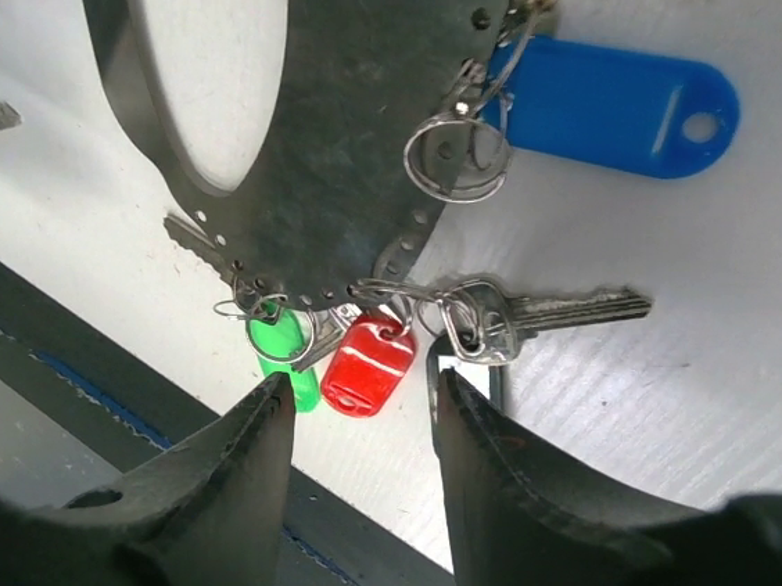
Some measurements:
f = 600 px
After rotating the image 180 degrees, would the silver key at (517, 317) be shown lower than the blue tag at (631, 111)? -> no
Should a planner that only sees the left half of the picture be able to grasp the blue tag at (631, 111)? -> no
Measuring distance in pixels from the image's bottom edge, which of the silver key at (517, 317) or the blue tag at (631, 111) is farther? -> the blue tag
